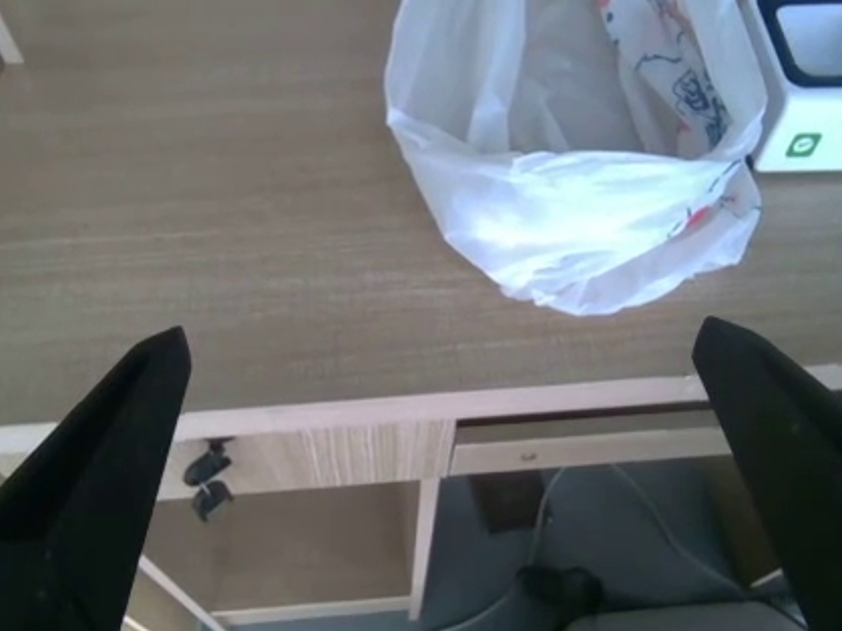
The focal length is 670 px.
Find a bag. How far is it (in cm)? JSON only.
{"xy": [579, 161], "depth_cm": 31.9}
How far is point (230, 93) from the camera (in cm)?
49.4
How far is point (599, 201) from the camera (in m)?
0.329
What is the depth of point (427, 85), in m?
0.423
